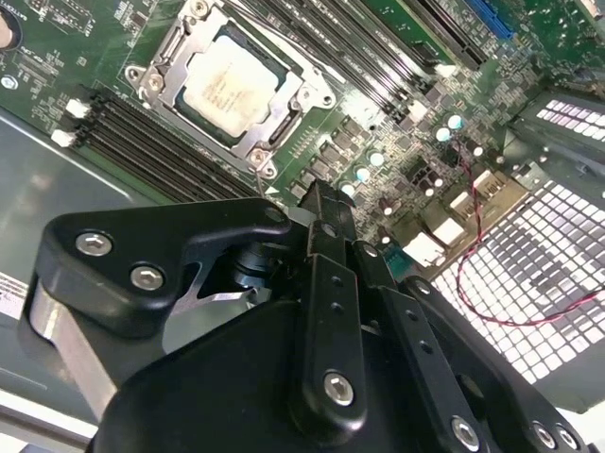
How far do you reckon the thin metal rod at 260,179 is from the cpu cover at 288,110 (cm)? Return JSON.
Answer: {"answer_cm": 4.8}
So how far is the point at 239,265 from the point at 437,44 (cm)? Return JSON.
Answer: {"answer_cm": 14.6}
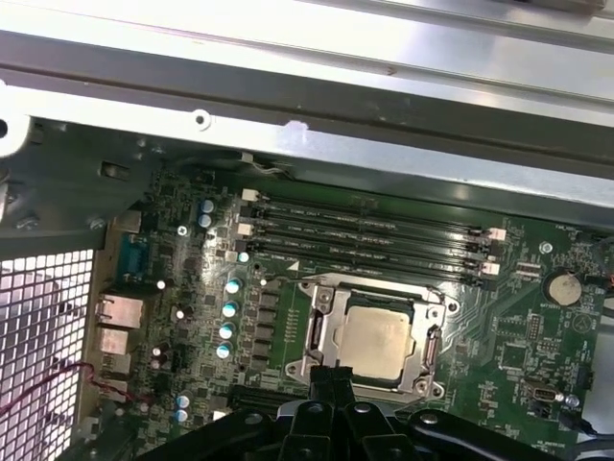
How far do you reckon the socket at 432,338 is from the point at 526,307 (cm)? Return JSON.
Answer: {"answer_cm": 6.5}
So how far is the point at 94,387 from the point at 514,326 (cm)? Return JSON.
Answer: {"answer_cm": 26.1}
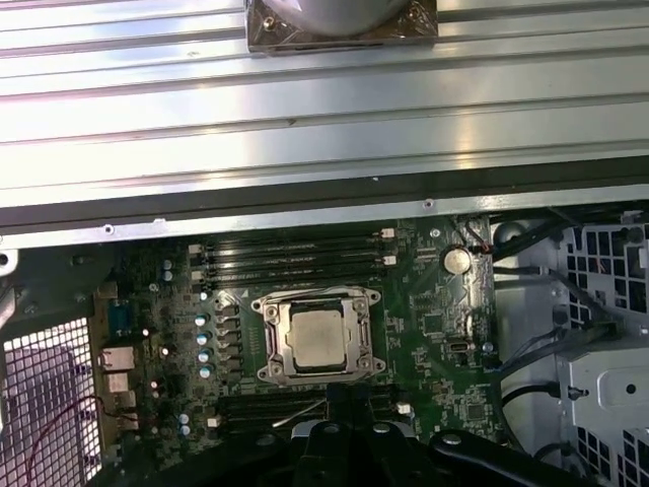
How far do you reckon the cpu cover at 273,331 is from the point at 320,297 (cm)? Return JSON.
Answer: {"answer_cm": 4.6}
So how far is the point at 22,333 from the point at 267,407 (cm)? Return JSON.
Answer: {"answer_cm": 17.7}
